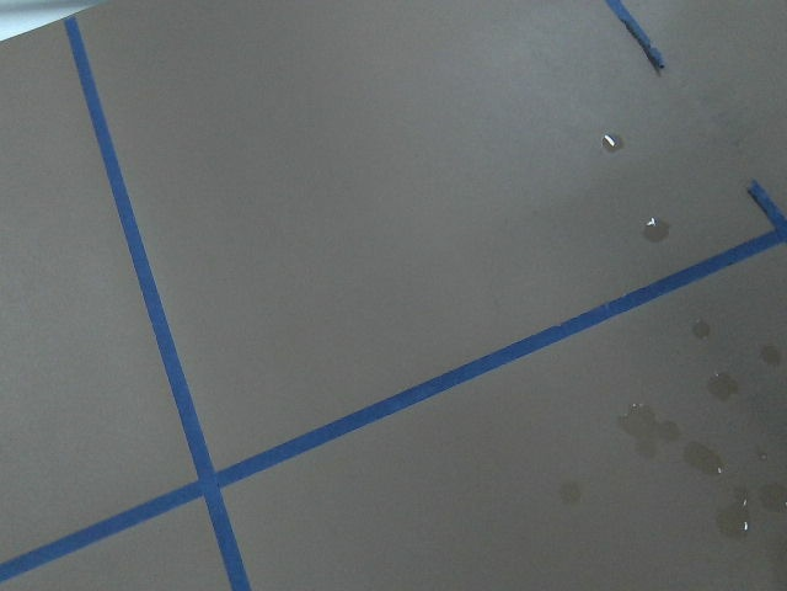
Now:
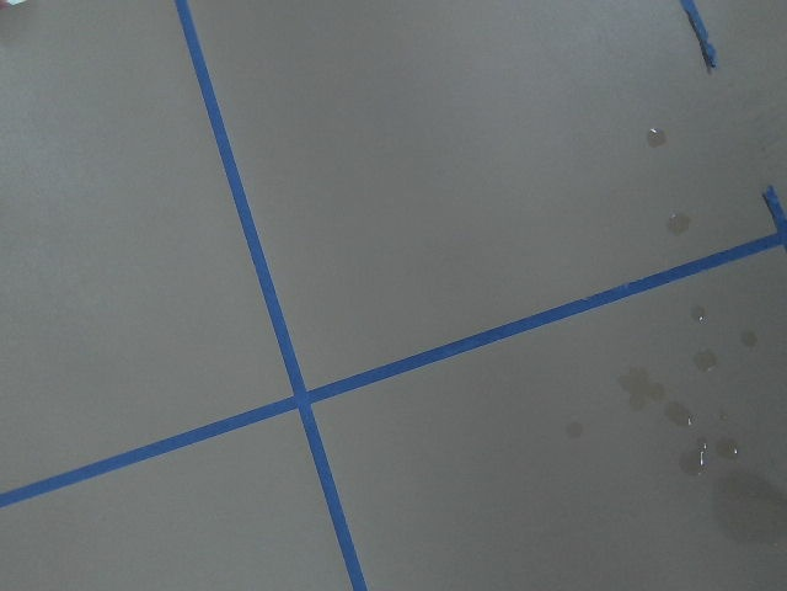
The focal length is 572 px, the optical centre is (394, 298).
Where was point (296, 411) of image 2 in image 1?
[202, 500]
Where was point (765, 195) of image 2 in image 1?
[751, 190]
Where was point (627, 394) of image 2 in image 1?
[632, 440]
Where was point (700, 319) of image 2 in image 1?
[705, 337]
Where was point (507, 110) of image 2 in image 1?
[442, 129]
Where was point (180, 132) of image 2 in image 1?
[75, 183]
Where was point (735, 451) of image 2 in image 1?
[785, 500]
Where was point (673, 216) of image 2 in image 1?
[648, 222]
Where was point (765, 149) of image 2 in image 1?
[738, 143]
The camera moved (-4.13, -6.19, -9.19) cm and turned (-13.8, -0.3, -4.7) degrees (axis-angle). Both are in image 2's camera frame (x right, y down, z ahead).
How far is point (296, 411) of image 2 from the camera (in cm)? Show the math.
Match in image 1: (202, 500)
Lens distortion: small
Corrected for the turn = (202, 500) rotated by (13.8, 0.3, 4.7) degrees = (205, 339)
Shift in x = 205 - 296 = -91 px
Pixels from centre = 205 - 394 = -189 px
Depth = (focal length * move right - pixels from centre * move ahead) / shift = (572 * (-4.13) - (-189) * (-9.19)) / (-91) = (-2362.36 - 1736.91) / (-91) = -4099.27 / (-91) = 45.0 cm
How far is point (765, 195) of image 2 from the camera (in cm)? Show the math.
Match in image 1: (751, 190)
Lens distortion: small
Corrected for the turn = (751, 190) rotated by (13.8, 0.3, 4.7) degrees = (796, 70)
Shift in y = 70 - 195 = -125 px
Pixels from centre = 70 - 298 = -228 px
Depth = (focal length * move down - pixels from centre * move ahead) / shift = (572 * (-6.19) - (-228) * (-9.19)) / (-125) = (-3540.68 - 2095.32) / (-125) = -5636 / (-125) = 45.1 cm
